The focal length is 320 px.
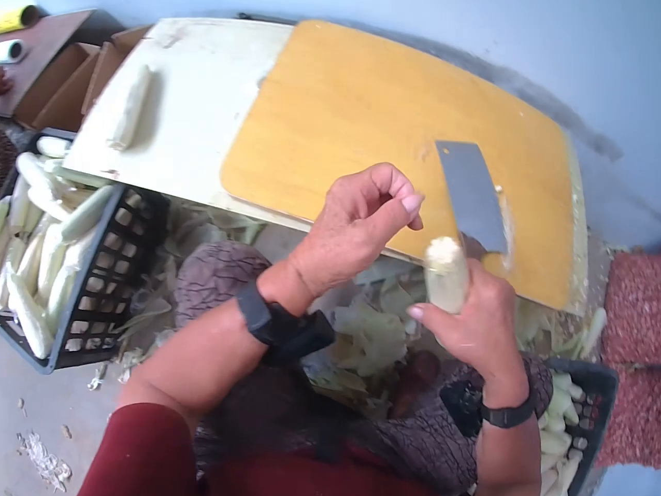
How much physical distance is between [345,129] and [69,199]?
0.525 m

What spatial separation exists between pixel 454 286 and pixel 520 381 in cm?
12.4

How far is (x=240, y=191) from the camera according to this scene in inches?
15.39

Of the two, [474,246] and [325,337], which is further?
[474,246]

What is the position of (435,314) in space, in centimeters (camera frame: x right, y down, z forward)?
(10.1, 6.2, 28.8)

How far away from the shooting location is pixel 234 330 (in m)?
0.244

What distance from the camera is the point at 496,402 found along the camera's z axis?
0.826 feet

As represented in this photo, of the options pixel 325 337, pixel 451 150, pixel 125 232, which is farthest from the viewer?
pixel 125 232

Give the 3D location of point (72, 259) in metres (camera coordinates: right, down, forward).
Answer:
(-0.441, 0.022, 0.418)

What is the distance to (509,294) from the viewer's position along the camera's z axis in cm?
26.9

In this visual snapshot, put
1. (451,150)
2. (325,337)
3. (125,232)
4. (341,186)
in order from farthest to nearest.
(125,232)
(451,150)
(325,337)
(341,186)

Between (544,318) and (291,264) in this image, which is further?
(544,318)

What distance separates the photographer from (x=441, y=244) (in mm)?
248

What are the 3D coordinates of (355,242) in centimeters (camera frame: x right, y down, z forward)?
(1.7, -0.4, 22.3)

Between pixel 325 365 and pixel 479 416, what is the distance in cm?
39.3

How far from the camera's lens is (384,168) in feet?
0.792

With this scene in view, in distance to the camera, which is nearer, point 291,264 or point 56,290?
point 291,264

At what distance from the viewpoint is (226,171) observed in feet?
1.303

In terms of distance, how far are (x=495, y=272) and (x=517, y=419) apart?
22.2 cm

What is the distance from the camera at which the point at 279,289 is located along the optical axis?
240 mm

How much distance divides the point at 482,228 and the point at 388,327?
1.016ft

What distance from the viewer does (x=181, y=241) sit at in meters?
0.682

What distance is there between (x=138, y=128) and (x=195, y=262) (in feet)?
0.940
